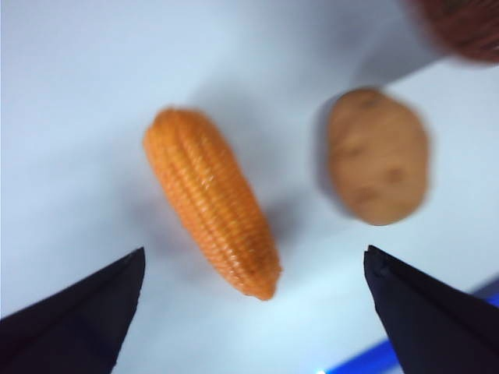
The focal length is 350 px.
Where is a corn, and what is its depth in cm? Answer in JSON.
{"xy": [192, 161], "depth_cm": 20.9}
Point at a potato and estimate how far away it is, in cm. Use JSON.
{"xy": [378, 139], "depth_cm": 22.1}
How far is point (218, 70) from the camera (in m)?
0.278
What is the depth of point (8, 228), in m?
0.254
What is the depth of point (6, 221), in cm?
25.5
